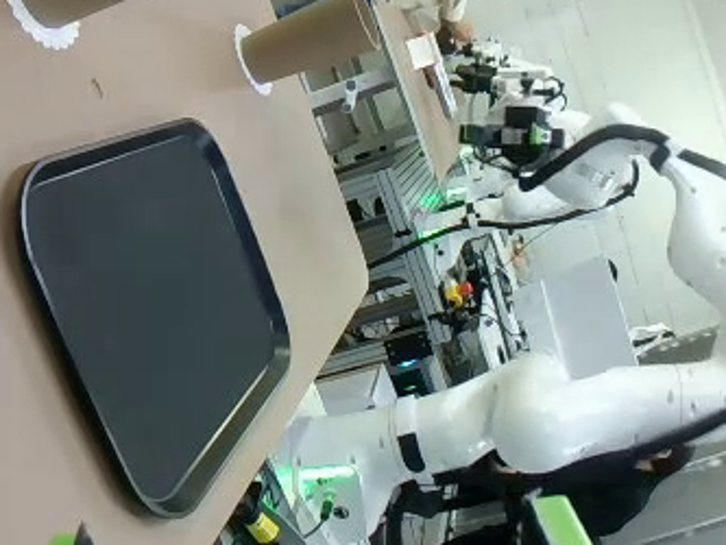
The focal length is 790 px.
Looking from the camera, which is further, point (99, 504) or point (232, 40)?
point (232, 40)

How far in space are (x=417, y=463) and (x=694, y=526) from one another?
3429mm

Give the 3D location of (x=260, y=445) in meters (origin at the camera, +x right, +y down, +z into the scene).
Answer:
(-0.090, 0.154, 0.686)

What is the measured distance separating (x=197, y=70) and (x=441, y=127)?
2003 millimetres

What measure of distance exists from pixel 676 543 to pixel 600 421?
130.59 inches

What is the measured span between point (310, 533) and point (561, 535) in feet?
3.081

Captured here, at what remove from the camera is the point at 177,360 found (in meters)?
0.597

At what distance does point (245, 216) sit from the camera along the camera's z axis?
771 mm

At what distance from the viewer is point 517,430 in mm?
958

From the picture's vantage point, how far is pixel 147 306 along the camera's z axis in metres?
0.576

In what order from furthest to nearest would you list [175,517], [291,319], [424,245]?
[424,245]
[291,319]
[175,517]

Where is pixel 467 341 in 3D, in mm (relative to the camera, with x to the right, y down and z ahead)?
(349, 229, 2617)

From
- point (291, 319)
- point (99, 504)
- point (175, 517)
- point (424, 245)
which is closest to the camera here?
point (99, 504)

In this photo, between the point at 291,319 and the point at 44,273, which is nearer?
the point at 44,273

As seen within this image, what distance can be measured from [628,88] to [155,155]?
15.779 ft

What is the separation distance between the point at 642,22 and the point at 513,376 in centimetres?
446.7

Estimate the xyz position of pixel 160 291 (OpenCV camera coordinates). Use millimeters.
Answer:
(-157, 15, 600)

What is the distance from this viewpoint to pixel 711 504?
3.917 m

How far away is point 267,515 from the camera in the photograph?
0.884 m

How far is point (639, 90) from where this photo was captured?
4.900 m

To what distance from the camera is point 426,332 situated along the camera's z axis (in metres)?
2.574

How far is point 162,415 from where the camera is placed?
21.86 inches

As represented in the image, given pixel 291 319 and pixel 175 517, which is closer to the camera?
pixel 175 517
